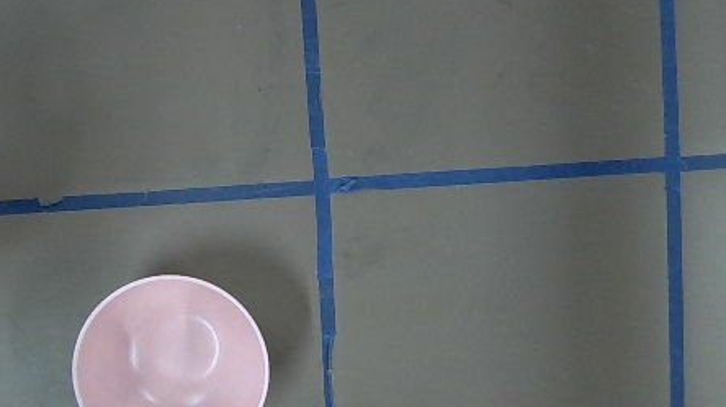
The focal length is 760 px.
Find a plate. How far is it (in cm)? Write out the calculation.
Location: (170, 353)
Edges: (72, 371), (268, 371)
Size in the image = 268 - 72 = 196 px
True size: about 12.2 cm
Distance = focal length * true size / size in the image = 760 * 12.2 / 196 = 47.3 cm
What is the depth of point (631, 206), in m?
0.510
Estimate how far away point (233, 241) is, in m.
0.512
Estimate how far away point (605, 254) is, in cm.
51.2
